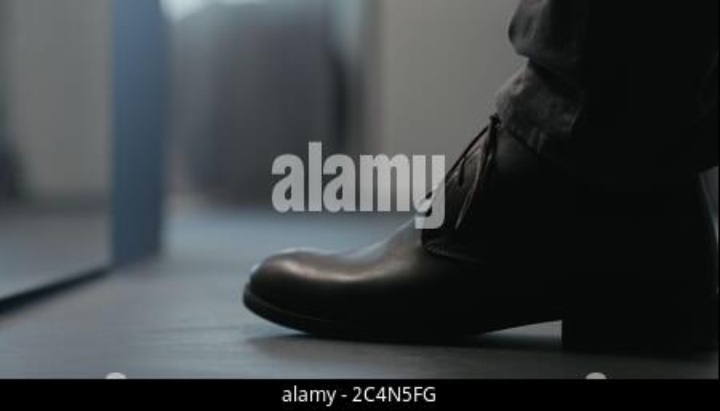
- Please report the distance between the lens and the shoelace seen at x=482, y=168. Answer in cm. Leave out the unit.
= 82.2
